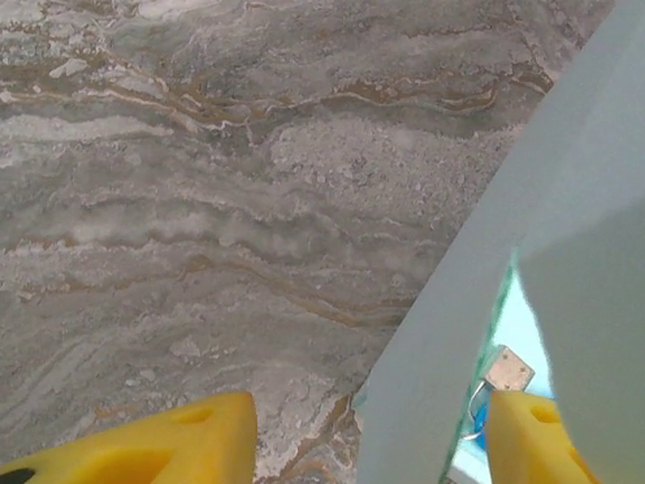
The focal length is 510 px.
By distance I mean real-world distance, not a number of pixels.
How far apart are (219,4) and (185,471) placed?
256 mm

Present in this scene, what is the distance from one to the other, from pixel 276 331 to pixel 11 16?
197 mm

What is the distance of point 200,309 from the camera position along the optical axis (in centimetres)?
20.5

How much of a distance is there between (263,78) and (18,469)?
0.21 metres

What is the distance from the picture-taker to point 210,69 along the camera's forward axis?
0.25 metres

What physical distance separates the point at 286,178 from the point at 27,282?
10.9 cm

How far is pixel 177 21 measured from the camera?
260mm

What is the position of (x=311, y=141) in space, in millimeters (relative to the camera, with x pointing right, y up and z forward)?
(-5, 48, 241)

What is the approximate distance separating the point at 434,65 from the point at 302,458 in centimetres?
20.4

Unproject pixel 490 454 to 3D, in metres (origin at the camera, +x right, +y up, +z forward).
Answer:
(0.030, -0.037, 0.088)

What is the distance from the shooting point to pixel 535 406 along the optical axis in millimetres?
79

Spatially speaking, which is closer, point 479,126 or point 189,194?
point 189,194

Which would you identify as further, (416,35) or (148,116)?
(416,35)

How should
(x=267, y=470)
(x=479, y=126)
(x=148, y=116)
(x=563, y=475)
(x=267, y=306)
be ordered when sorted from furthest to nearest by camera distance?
(x=479, y=126)
(x=148, y=116)
(x=267, y=306)
(x=267, y=470)
(x=563, y=475)

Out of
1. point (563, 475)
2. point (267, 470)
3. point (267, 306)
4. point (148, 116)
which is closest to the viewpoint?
point (563, 475)

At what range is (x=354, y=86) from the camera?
25.7cm

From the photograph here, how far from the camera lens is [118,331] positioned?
19.8 cm

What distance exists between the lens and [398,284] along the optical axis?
21.8 cm

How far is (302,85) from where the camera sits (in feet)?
0.83

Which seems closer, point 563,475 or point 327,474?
point 563,475

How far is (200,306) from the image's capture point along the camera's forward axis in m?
0.20

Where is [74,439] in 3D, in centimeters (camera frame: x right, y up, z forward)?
(-8.5, -6.8, 18.4)
